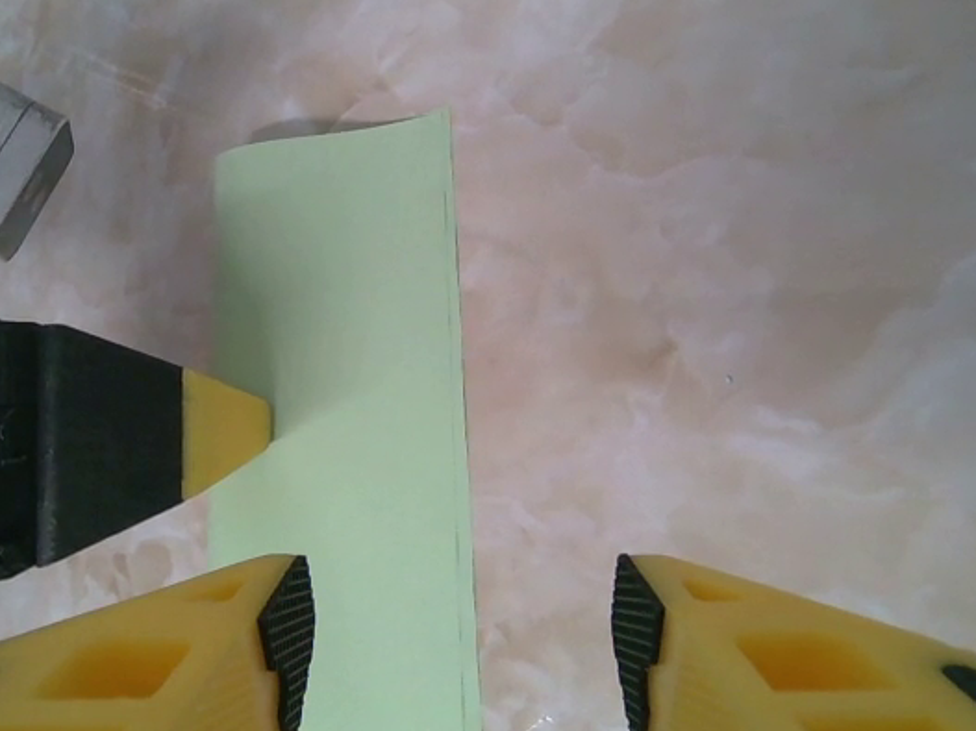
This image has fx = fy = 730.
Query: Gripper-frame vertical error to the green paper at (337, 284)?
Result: Go 1 in down.
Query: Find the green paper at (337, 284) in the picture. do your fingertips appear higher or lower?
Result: In the picture, the fingertips appear lower than the green paper at (337, 284).
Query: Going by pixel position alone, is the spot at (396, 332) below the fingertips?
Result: No.
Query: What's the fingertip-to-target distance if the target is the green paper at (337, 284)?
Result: The gap is 6 in.
